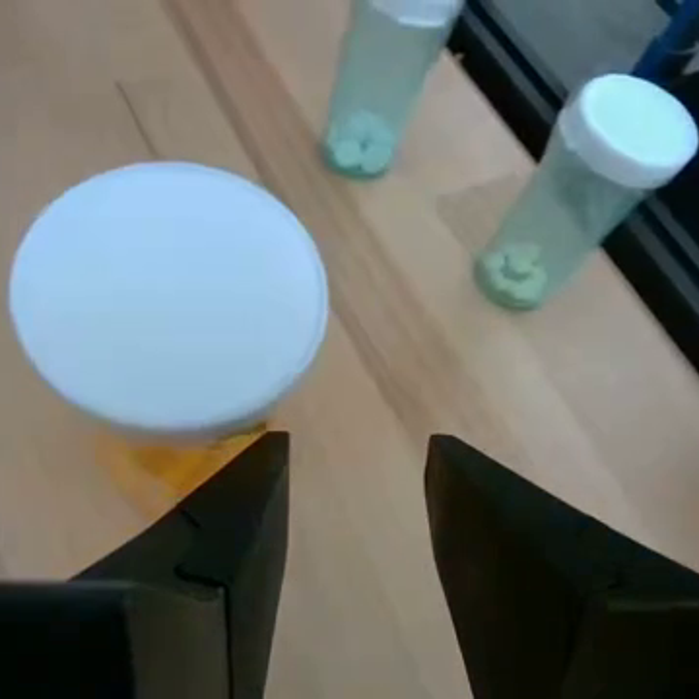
The real width of the bottle at (x=622, y=144) is roughly 2.4 centimeters.
The 3D distance between the white cap at (x=169, y=290) and the bottle at (x=622, y=144) comes to 9.9 centimeters.
The span of the white cap at (x=169, y=290) from edge to edge is 4.5 centimeters.
The depth of the white cap at (x=169, y=290) is 9.1 centimeters.
